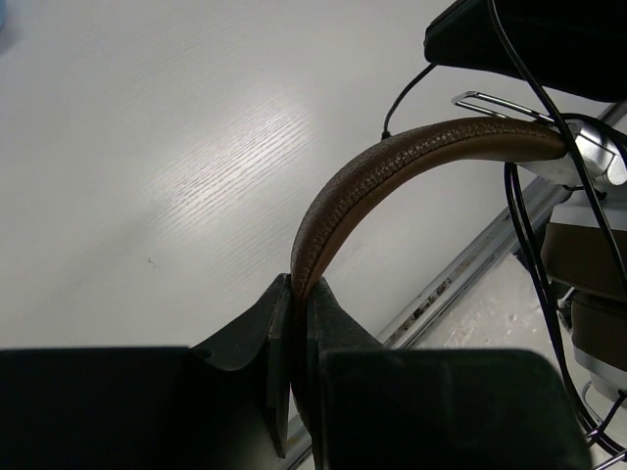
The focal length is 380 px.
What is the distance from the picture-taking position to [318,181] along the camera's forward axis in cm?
39.2

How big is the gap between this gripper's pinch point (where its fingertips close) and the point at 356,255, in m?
0.239

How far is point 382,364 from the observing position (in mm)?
33

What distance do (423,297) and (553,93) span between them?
1.051ft

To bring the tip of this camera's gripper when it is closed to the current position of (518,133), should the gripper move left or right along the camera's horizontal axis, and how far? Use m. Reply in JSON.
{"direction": "right", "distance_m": 0.070}

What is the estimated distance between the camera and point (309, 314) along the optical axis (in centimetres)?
10.2

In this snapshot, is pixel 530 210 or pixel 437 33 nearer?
pixel 437 33

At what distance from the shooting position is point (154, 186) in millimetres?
354

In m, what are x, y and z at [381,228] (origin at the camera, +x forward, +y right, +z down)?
(0.396, 0.067, -0.012)

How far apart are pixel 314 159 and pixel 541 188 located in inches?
10.49

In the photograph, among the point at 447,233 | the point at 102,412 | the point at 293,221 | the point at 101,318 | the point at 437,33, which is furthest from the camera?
the point at 447,233

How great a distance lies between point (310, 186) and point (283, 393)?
304mm

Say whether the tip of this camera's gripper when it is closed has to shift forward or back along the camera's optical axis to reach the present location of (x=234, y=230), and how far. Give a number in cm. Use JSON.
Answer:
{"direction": "forward", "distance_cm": 21.3}

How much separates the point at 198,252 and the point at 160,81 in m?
0.175

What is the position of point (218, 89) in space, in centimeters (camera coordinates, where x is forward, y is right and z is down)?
(38.7, -9.9, -15.3)

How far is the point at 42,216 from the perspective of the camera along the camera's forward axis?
0.327 m

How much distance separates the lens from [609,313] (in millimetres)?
150

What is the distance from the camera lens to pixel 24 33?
35.4 centimetres

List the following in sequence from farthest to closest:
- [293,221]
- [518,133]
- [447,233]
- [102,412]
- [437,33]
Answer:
[447,233], [293,221], [437,33], [518,133], [102,412]

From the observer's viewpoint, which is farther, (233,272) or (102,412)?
(233,272)

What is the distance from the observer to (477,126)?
0.117 m

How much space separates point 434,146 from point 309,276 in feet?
0.178

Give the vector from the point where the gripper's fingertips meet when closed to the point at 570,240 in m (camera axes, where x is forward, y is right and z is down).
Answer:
(0.011, 0.114, -0.016)

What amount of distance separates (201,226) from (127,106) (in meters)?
0.136

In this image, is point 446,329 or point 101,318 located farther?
point 446,329

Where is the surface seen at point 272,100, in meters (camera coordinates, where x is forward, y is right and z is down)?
(0.398, -0.045, -0.146)

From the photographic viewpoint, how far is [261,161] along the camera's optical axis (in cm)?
38.2
